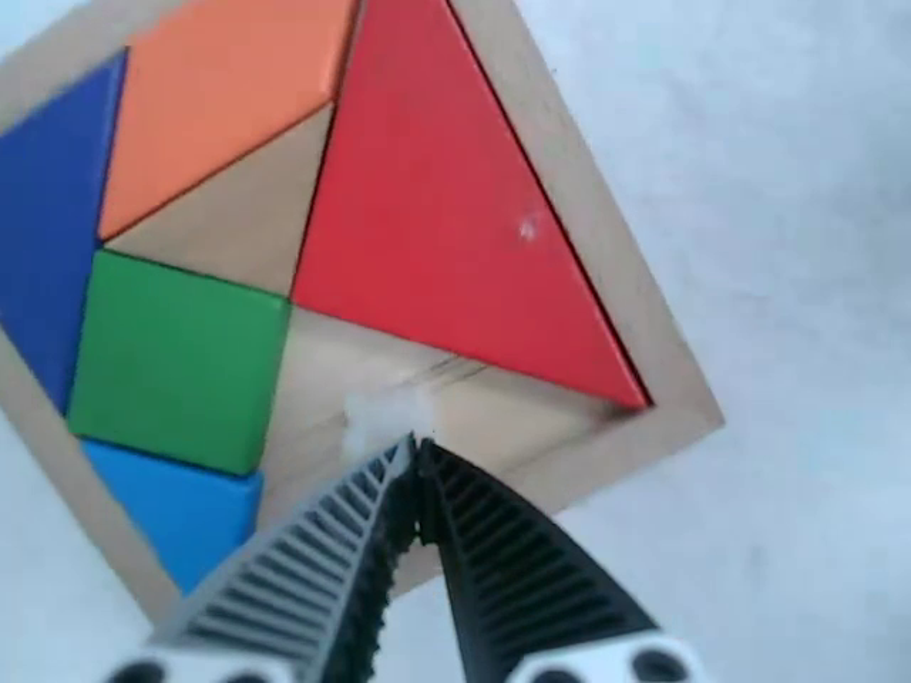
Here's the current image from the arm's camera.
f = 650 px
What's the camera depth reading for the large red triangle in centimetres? 11.0 cm
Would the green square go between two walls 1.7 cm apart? No
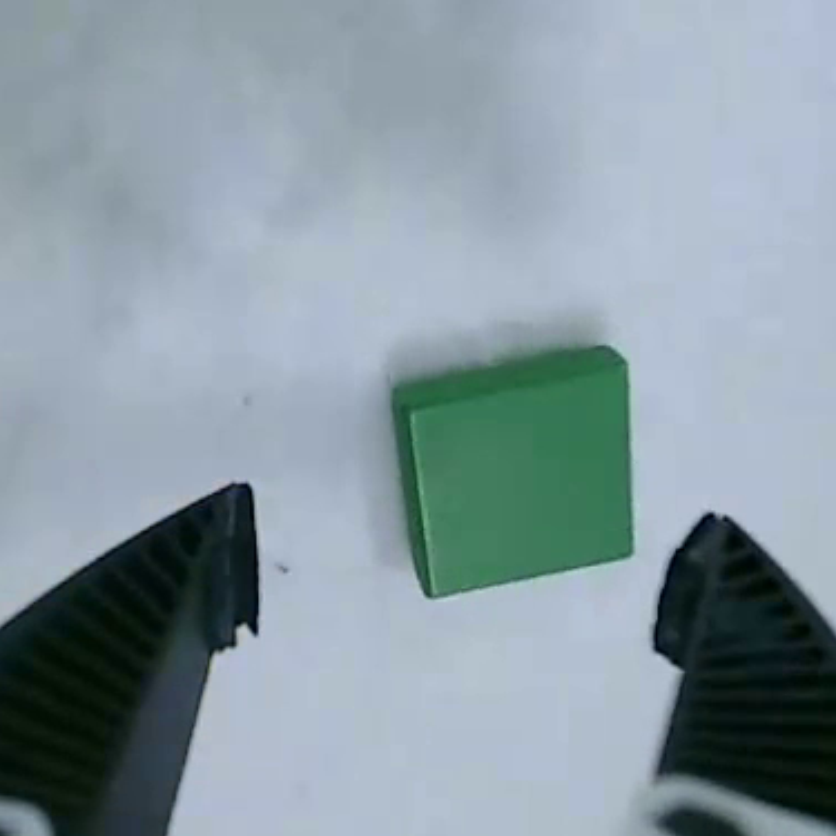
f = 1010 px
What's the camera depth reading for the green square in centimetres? 17.4 cm
